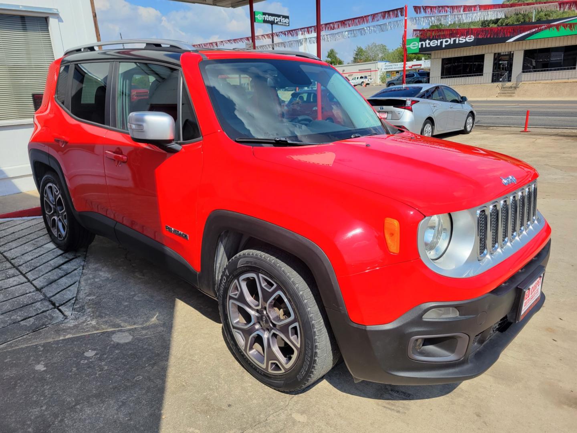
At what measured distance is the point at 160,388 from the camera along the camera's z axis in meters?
2.63

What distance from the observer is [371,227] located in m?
2.00

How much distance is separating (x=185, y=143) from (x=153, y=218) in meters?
0.65

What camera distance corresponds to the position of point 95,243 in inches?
197

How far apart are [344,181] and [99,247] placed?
3.62 m

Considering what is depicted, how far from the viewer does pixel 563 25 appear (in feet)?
117

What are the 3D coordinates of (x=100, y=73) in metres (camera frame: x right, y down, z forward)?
(-1.55, -1.18, 3.69)

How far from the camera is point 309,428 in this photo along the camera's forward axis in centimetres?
232

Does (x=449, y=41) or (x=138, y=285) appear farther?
(x=449, y=41)

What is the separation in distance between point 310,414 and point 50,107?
3758mm

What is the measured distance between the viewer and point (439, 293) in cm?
198

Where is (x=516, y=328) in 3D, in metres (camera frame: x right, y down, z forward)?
(1.22, 0.60, 2.40)

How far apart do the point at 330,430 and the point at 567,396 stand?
1.39 m

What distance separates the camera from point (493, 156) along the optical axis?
283 cm

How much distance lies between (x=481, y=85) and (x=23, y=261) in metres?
42.1

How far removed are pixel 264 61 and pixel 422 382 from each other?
2378 mm

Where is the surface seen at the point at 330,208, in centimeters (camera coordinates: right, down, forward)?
(20, -4, 210)

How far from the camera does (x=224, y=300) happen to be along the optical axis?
272 centimetres

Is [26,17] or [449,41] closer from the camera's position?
[26,17]

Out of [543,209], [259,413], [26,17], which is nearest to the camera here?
[259,413]

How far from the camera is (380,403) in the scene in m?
2.51

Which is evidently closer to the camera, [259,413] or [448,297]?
[448,297]

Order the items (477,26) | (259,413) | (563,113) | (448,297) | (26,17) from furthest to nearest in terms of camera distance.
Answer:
(477,26)
(563,113)
(26,17)
(259,413)
(448,297)
